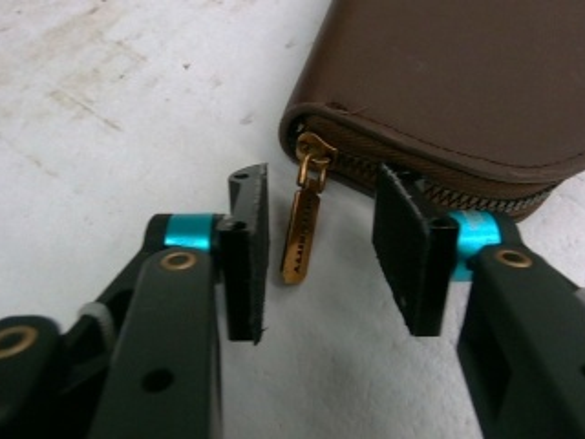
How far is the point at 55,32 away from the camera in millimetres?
140

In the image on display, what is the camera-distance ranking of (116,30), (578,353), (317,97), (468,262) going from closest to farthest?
(578,353) → (468,262) → (317,97) → (116,30)

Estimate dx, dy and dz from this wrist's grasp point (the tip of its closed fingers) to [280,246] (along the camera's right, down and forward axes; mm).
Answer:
(-11, 1, -5)

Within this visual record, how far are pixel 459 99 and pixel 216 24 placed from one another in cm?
9.4

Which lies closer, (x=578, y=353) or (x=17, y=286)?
(x=578, y=353)

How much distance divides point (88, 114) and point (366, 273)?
9.8 cm

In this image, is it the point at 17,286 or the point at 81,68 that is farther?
the point at 81,68

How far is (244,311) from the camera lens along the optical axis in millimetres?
75

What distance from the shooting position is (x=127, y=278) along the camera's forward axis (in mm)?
69

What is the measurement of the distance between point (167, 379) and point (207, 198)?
0.230 feet

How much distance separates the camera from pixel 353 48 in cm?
10.4

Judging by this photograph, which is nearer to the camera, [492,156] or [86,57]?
[492,156]

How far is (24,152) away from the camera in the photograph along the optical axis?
11.7 cm

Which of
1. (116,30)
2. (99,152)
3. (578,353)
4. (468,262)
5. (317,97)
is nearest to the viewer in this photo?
(578,353)

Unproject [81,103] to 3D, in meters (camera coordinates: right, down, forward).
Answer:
(-0.068, -0.037, 0.126)

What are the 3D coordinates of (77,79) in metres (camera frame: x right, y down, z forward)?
(-0.071, -0.046, 0.130)

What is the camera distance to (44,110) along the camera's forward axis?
0.407ft

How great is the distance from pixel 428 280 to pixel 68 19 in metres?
0.15

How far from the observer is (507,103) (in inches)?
3.91

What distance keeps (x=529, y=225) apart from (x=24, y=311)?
5.41 inches

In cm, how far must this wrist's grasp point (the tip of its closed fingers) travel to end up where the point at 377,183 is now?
2.4

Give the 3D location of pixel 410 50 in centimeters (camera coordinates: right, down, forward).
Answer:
(3.1, -4.5, 10.5)

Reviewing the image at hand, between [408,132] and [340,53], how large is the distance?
0.03 m

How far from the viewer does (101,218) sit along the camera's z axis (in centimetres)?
10.9

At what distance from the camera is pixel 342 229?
0.365 ft

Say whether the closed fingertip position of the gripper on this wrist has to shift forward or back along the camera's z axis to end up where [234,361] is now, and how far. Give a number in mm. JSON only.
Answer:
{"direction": "back", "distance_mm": 18}

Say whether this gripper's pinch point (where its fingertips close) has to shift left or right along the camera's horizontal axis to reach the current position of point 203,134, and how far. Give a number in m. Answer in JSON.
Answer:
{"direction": "left", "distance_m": 0.036}
